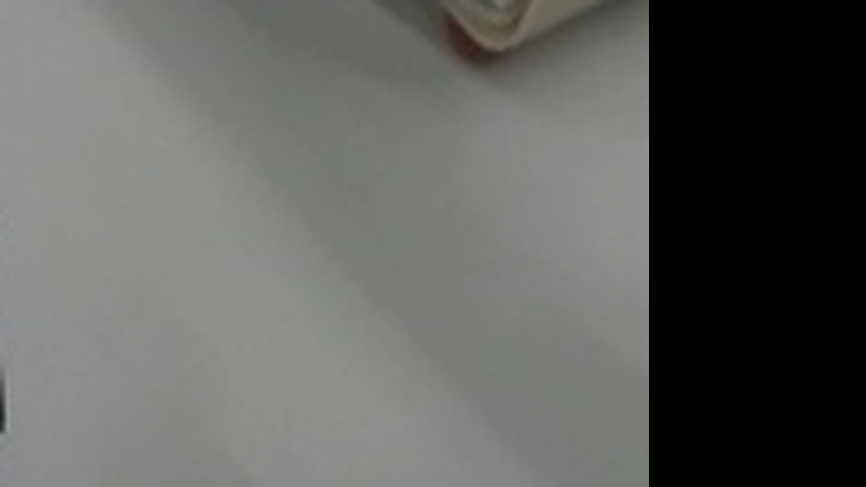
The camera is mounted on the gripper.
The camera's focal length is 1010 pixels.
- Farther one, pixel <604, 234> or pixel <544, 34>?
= pixel <544, 34>
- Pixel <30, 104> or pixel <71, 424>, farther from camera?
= pixel <30, 104>
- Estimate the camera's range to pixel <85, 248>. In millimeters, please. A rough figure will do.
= 183
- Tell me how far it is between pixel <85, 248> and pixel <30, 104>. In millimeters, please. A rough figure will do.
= 36
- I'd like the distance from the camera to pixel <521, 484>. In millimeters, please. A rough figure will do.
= 175
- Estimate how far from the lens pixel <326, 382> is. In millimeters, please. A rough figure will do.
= 178
